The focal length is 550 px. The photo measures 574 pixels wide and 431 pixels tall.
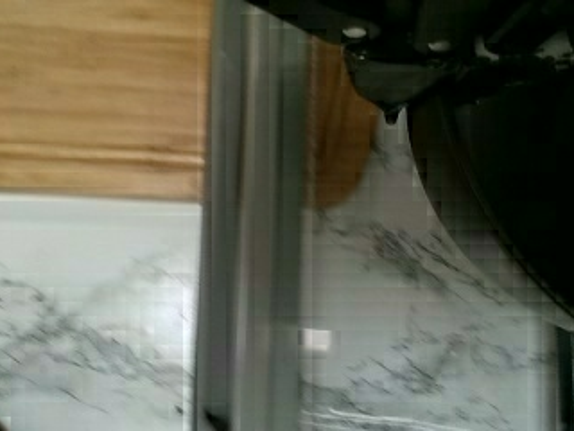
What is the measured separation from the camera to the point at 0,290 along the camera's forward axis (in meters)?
0.28

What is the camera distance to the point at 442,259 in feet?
0.97

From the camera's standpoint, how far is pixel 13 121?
10.93 inches

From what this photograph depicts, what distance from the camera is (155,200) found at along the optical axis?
284 mm

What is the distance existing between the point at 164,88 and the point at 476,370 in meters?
0.22

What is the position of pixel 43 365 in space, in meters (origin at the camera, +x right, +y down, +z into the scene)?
(-0.118, 0.073, 0.278)

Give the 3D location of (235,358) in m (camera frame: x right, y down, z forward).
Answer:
(-0.018, 0.051, 0.201)

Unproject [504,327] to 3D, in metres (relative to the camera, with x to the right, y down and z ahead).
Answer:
(0.116, 0.060, 0.290)

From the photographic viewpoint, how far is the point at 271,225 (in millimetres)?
216

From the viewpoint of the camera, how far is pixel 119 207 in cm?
28.7

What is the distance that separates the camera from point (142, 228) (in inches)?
11.32

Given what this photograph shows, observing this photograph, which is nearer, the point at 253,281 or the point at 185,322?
the point at 253,281

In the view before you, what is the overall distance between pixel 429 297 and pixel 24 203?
214 mm

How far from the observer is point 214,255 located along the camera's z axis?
0.26 m

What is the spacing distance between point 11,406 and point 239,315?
0.476 ft

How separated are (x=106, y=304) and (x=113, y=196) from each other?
5.4 centimetres

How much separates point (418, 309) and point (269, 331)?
113mm

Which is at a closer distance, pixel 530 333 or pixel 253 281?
pixel 253 281

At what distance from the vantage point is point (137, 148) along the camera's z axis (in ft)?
0.91

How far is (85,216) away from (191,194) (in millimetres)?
57
